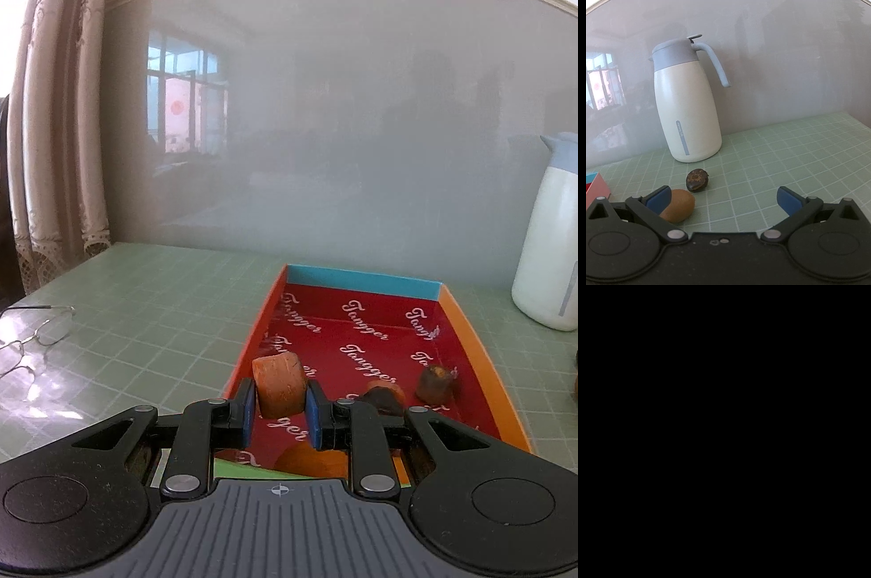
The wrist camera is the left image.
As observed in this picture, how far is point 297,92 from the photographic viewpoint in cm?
44.3

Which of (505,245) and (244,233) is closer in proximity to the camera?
(505,245)

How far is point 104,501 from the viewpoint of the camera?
47mm

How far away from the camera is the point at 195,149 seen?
1.696 ft

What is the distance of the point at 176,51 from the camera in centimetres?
45.0

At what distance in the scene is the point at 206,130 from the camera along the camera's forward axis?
0.499m

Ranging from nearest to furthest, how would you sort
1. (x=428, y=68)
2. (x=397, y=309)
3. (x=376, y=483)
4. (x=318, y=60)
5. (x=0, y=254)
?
1. (x=376, y=483)
2. (x=397, y=309)
3. (x=428, y=68)
4. (x=318, y=60)
5. (x=0, y=254)

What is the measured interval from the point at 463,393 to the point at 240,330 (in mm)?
214

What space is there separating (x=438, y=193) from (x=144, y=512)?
0.507m

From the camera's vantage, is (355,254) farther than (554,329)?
Yes

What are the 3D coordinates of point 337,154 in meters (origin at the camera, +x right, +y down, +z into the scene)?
(0.074, -0.203, 0.466)

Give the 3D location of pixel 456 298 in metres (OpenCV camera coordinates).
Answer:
(0.233, 0.011, 0.420)

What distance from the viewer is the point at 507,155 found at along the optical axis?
1.283 ft

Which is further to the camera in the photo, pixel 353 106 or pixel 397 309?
pixel 353 106

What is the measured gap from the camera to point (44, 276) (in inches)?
20.13

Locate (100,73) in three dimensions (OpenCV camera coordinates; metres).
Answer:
(-0.350, -0.414, 0.453)

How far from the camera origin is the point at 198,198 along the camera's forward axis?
55.0 cm

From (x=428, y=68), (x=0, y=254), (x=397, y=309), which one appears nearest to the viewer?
(x=397, y=309)

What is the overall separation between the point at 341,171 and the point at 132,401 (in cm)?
41.5

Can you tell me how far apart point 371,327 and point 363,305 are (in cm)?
2.5

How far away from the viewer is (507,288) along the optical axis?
18.18 inches

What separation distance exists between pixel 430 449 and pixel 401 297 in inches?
10.83

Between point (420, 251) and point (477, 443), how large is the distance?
45.5 cm
